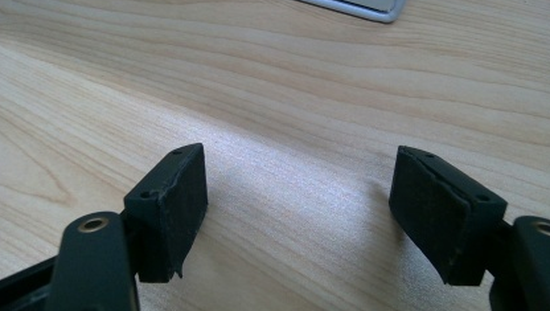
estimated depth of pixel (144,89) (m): 0.13
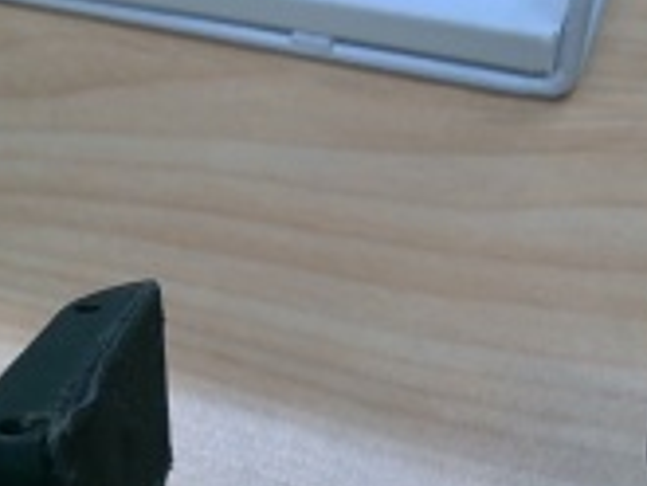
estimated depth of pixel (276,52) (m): 0.21
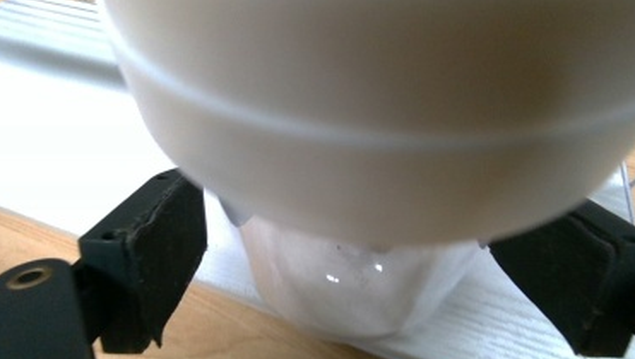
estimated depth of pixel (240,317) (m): 0.14
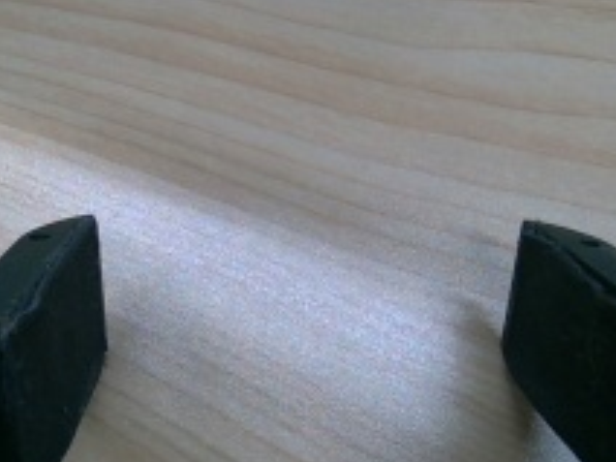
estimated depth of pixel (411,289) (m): 0.11
